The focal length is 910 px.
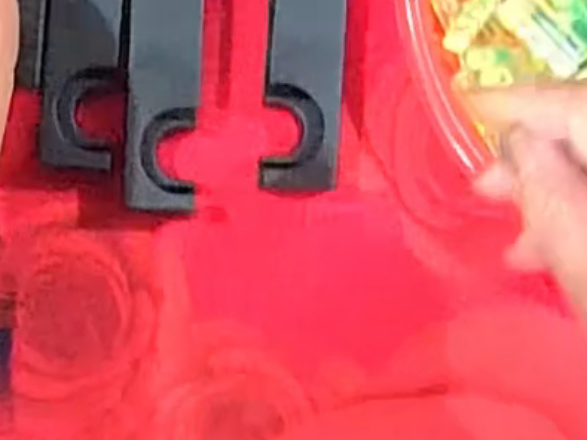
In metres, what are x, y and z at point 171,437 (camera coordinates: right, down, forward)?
(-0.051, 0.089, 0.377)

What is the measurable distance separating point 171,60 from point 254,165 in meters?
0.057

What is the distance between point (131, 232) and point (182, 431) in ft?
0.278

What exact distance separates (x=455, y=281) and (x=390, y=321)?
3.2 cm

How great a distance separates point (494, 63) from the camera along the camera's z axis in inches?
15.04

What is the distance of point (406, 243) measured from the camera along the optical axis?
0.389m

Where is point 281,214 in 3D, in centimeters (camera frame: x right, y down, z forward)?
(-0.6, -0.3, 38.3)

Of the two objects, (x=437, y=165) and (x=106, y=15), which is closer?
(x=106, y=15)

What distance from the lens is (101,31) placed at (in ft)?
1.167

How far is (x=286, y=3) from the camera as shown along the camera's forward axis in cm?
36.9

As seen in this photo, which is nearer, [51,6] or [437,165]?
[51,6]

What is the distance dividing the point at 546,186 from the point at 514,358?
129 mm

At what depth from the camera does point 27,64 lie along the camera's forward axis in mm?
351

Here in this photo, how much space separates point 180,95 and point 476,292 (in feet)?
0.481

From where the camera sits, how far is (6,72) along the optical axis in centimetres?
28.9

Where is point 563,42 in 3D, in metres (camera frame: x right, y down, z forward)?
(0.109, -0.073, 0.384)

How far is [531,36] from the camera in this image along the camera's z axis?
384 millimetres

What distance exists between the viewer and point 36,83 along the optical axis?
1.158 ft

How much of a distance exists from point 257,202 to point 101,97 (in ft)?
0.257

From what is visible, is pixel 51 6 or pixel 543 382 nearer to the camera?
pixel 51 6

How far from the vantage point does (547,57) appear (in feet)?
1.261
